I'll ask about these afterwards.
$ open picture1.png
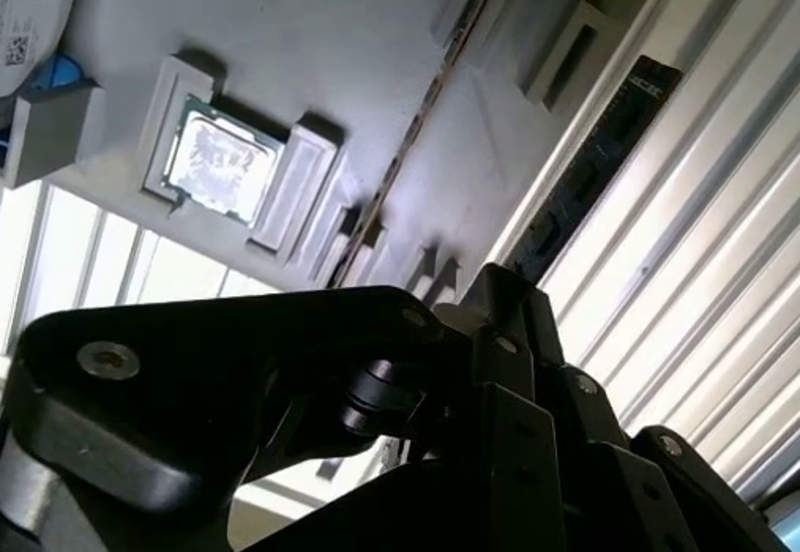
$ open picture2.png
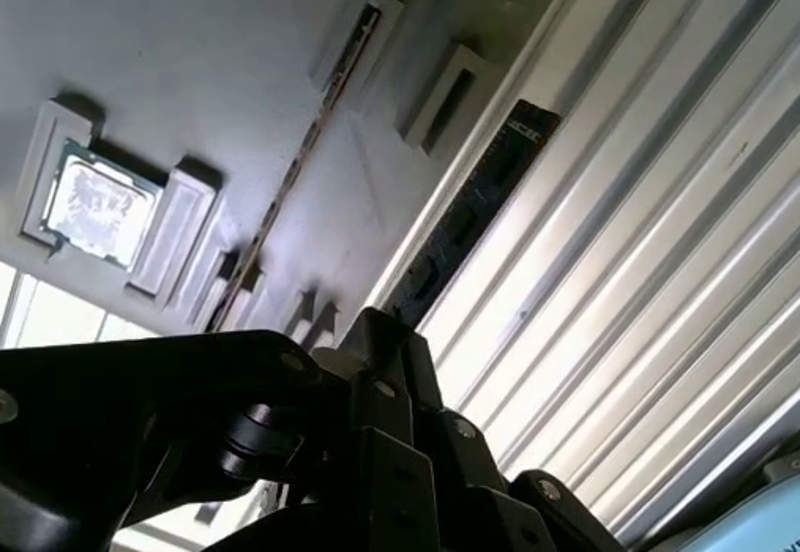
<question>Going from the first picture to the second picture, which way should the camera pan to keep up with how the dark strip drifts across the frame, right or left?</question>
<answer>Left</answer>
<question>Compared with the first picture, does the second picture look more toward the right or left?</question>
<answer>Right</answer>
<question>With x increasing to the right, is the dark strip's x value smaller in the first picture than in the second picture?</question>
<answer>No</answer>
